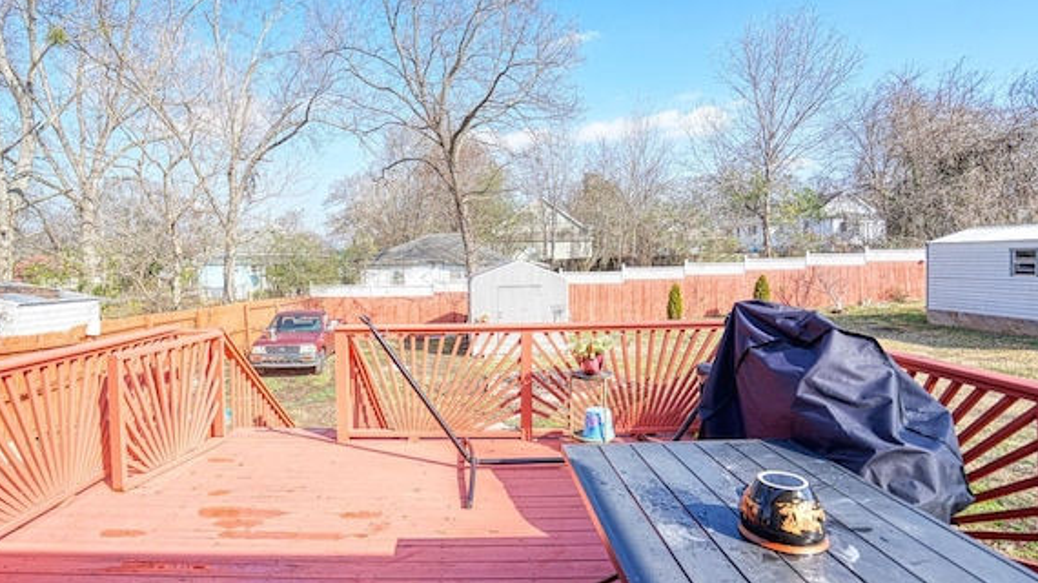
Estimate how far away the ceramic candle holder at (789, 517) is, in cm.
123.4
